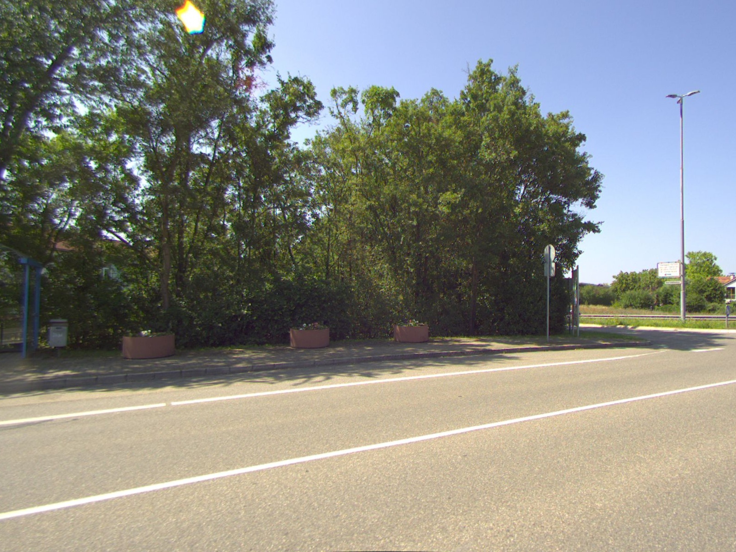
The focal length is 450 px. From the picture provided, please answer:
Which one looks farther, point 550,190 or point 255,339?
point 550,190

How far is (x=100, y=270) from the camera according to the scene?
17.5 metres

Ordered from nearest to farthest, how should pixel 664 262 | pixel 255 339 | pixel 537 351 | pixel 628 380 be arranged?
pixel 628 380 → pixel 537 351 → pixel 255 339 → pixel 664 262

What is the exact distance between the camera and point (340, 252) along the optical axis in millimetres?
16374

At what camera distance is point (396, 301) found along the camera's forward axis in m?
17.8

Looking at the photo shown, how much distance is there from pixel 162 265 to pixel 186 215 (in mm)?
2569

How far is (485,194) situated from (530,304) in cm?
496

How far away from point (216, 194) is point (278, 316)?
4339 mm

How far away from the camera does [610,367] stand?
9240mm

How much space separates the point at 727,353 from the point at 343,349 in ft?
34.0

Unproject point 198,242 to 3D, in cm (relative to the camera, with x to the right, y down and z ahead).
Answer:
(-541, -104, 1475)

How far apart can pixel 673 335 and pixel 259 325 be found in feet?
54.3

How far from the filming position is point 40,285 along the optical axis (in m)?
13.7

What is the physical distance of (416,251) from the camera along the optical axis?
64.3 ft

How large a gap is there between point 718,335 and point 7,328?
2469cm

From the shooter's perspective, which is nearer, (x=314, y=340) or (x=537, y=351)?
(x=537, y=351)

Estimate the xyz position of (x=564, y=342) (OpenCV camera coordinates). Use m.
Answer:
(6.56, 2.13, 14.85)

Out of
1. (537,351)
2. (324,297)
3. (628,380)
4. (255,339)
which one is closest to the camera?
(628,380)

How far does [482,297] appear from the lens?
19.1 metres

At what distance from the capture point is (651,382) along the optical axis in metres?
7.49

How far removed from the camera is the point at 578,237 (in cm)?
2015

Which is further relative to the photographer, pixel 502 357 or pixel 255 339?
pixel 255 339

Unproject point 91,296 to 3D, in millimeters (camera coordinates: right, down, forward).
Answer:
(-8546, 616, 14413)
